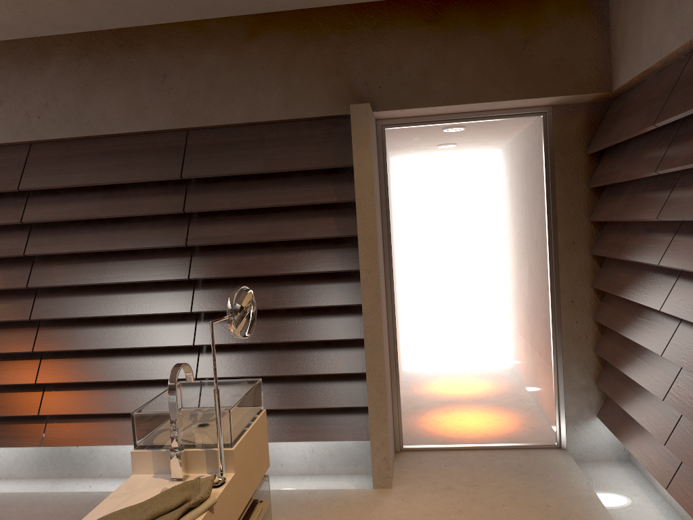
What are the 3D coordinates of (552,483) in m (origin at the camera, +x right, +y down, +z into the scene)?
(1.06, 1.15, 3.10)

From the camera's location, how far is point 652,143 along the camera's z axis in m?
2.65

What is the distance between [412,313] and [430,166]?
878 mm

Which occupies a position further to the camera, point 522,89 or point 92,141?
point 92,141

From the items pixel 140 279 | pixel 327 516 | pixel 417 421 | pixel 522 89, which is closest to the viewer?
pixel 327 516

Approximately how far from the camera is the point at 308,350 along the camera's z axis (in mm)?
3398

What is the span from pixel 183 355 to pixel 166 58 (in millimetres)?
1700

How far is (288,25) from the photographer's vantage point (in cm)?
331

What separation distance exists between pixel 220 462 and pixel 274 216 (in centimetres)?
172

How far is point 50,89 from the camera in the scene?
3493 millimetres

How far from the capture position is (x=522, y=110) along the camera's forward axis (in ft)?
11.3

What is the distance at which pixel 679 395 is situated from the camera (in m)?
2.40

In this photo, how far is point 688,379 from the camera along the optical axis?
7.84 ft

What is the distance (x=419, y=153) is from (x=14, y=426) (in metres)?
2.94

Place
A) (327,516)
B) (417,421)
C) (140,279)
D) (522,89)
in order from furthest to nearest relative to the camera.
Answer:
(417,421), (140,279), (522,89), (327,516)

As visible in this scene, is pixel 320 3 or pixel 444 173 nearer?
pixel 320 3

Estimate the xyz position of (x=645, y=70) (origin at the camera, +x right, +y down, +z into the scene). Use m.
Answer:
(1.35, -0.85, 2.71)

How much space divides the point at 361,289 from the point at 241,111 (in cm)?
122

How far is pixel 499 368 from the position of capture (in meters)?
3.57

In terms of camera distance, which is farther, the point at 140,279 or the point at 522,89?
the point at 140,279

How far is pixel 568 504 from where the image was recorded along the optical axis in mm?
2855

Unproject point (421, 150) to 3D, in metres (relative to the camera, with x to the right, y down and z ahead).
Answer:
(0.45, -0.65, 3.55)

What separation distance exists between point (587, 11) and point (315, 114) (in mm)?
1524
